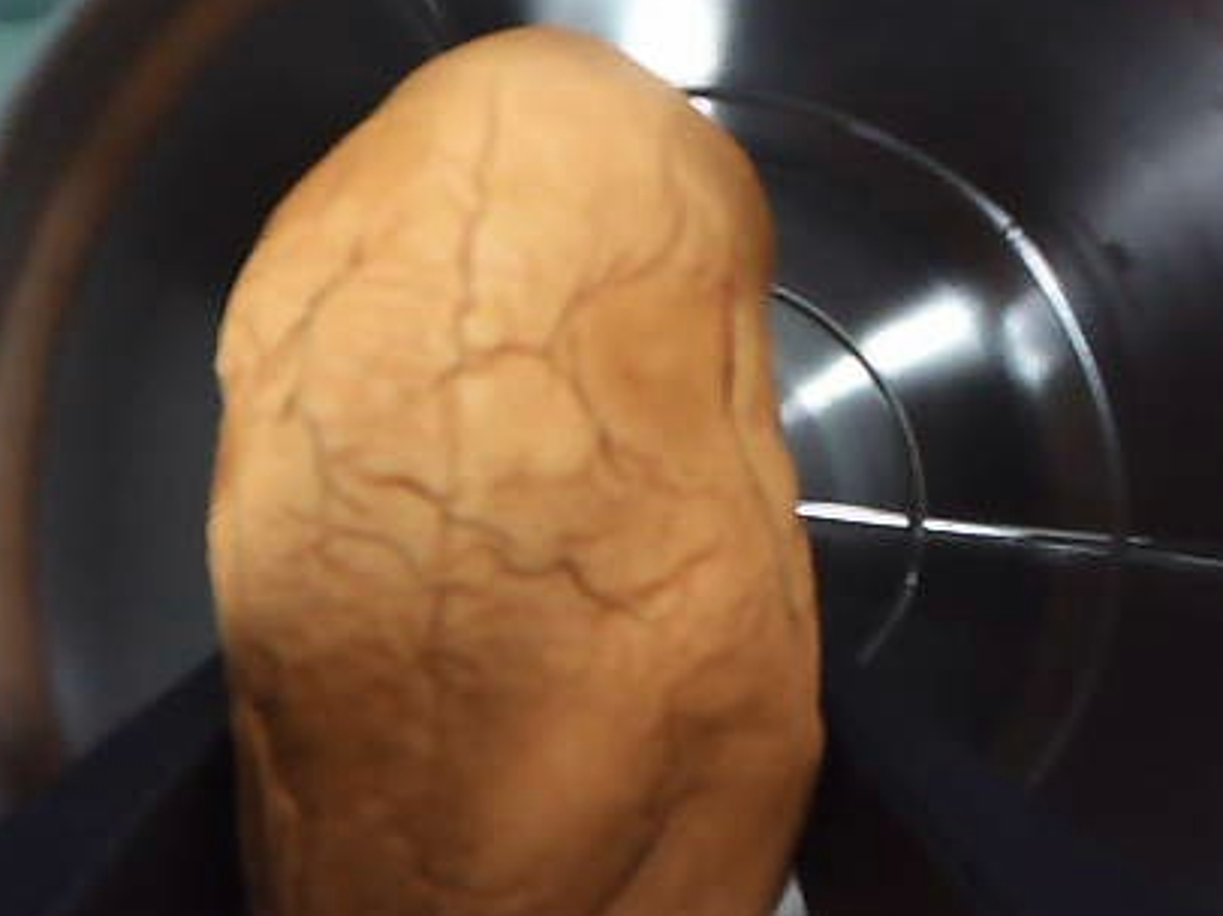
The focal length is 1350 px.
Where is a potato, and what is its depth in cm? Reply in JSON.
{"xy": [510, 537], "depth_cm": 9.8}
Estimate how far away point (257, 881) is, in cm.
10.2
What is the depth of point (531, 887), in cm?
9.7
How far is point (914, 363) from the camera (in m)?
0.18
